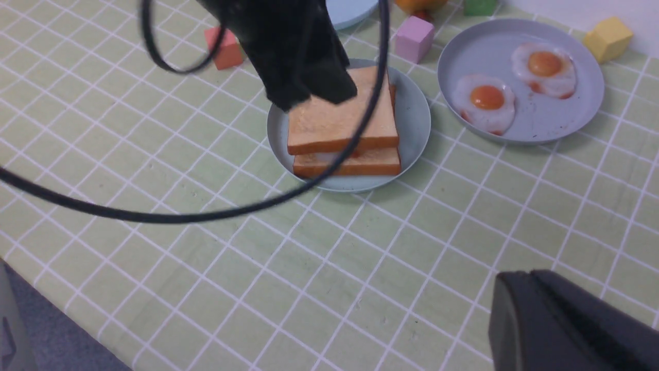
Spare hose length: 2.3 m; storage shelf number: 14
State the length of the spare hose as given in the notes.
The spare hose is 2.3 m long.
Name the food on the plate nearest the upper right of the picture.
It looks like two fried eggs, each with an orange yolk.
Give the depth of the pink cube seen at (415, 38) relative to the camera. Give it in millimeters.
561
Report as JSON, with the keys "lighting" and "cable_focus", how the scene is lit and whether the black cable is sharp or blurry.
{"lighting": "soft and even", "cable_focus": "blurry"}
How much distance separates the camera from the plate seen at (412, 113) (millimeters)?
544
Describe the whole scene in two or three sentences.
A table with a pale green surface and a grid of white lines holds plates of bread slices and fried eggs, with several colored blocks along the far side. A dark gripper and a looping black cable hang over the table from the top. Another dark object pokes into the lower right corner.
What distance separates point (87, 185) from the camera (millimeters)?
526
